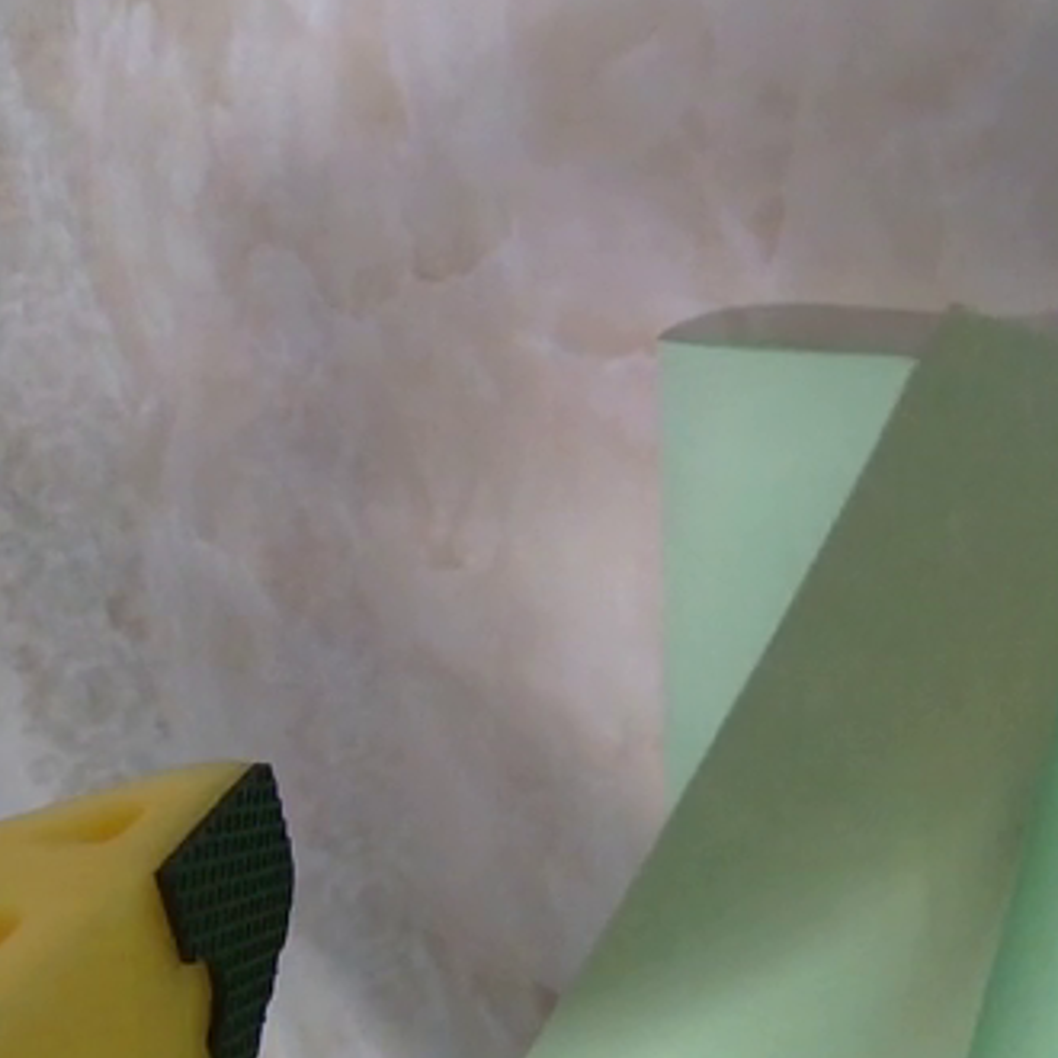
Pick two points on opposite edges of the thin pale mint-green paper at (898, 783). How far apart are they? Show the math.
True size ≈ 2.5 cm
Edge pixels: (740, 694), (1017, 850)
Apparent size = √((1017 − 740)² + (850 − 694)²) = 318 px
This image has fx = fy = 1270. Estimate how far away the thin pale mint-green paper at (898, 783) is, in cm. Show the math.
Depth = focal length × true size ÷ apparent size = 1270 × 2.5 ÷ 318 = 10.0 cm
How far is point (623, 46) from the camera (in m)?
0.14
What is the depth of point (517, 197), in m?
0.17
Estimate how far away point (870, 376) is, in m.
0.12
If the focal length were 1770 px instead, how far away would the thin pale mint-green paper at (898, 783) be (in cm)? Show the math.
Depth = focal length × true size ÷ apparent size = 1770 × 2.5 ÷ 318 = 13.9 cm
